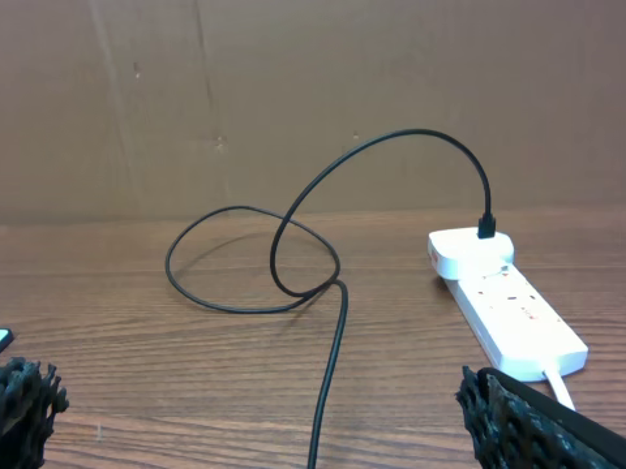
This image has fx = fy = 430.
Question: how far from the white power strip at x=535, y=349 are the gripper tips right now
(in inches)
Answer: The gap is 11.6 in.

